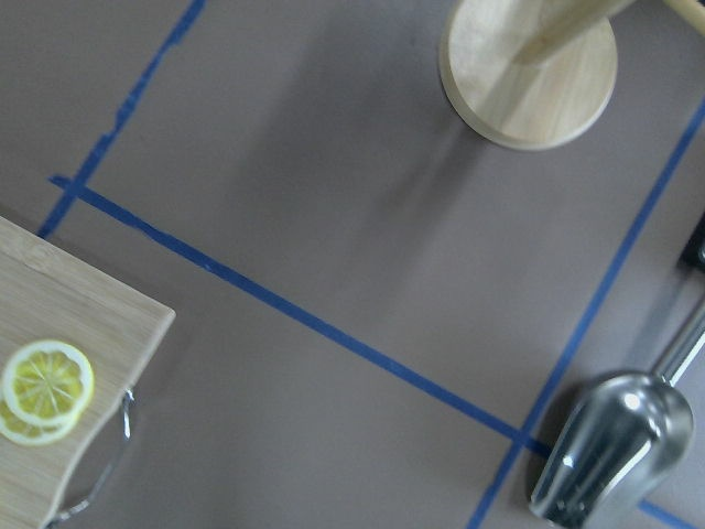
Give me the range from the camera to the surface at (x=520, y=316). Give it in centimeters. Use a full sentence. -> The camera is separated from the surface at (x=520, y=316) by 41.7 centimeters.
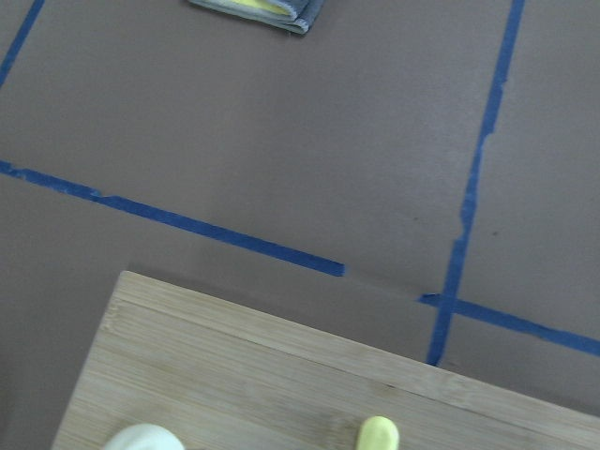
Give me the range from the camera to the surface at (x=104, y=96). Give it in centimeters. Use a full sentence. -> The camera is separated from the surface at (x=104, y=96) by 35.6 centimeters.
